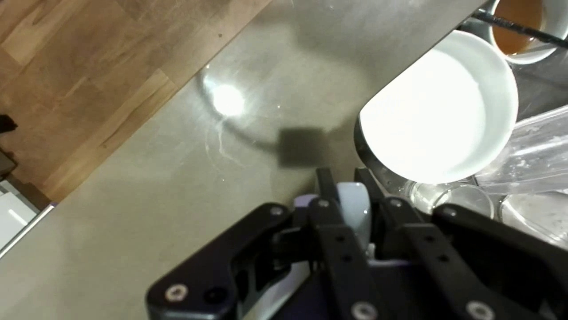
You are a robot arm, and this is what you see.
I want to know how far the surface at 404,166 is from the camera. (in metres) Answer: 0.358
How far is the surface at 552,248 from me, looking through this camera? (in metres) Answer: 0.101
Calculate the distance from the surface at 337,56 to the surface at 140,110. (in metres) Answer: 1.048
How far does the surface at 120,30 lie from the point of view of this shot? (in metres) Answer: 1.047
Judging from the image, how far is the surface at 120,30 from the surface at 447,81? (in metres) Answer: 1.041
